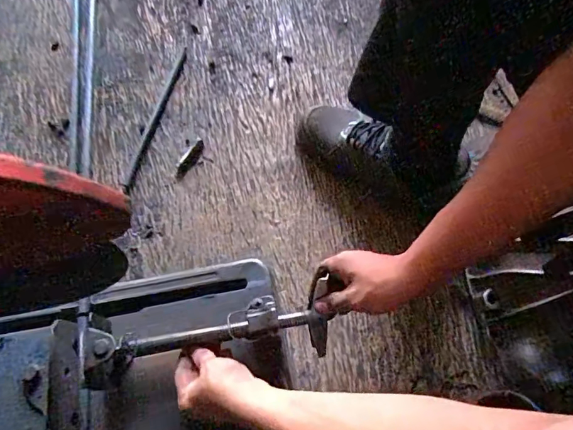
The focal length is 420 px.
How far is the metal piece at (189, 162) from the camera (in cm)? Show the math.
Opposite edges: (202, 140), (175, 178)
Real size ≈ 7.4 cm
Size in pixels = √((202 - 175)² + (178 - 140)²) = 47 px
Distance = focal length × real size / size in pixels = 420 × 7.4 / 47 = 66.1 cm
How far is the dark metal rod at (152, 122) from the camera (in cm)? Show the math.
Opposite edges: (185, 47), (124, 191)
Real size ≈ 26.2 cm
Size in pixels = √((185 - 124)² + (191 - 47)²) = 156 px
Distance = focal length × real size / size in pixels = 420 × 26.2 / 156 = 70.5 cm
